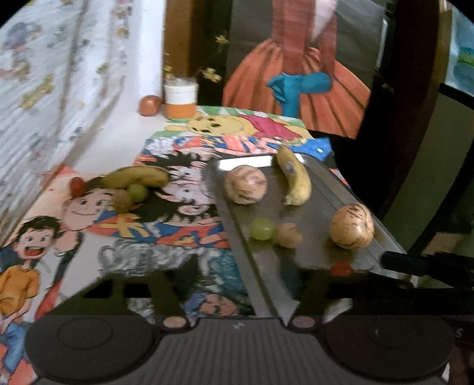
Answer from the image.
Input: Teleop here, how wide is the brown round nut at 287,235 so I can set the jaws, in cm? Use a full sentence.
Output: The physical width of the brown round nut at 287,235 comes out to 3.0 centimeters.
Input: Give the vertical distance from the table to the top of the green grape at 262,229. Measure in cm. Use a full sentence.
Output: Measured up from the table, the highest point of the green grape at 262,229 is at 1.8 centimeters.
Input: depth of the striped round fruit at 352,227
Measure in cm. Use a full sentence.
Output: From the viewpoint of this photo, the striped round fruit at 352,227 is 21.0 centimeters away.
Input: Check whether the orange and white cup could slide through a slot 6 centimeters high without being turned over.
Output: nope
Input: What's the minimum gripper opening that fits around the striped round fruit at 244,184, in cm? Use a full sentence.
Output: From the image, the width of the striped round fruit at 244,184 is estimated at 5.3 centimeters.
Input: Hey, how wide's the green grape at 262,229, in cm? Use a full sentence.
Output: Measured across, the green grape at 262,229 comes to 2.7 centimeters.
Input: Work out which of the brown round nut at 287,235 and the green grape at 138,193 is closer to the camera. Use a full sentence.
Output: Of the brown round nut at 287,235 and the green grape at 138,193, the camera is closer to the brown round nut.
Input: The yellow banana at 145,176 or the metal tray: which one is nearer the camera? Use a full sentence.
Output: Between the yellow banana at 145,176 and the metal tray, the lens is nearest to the metal tray.
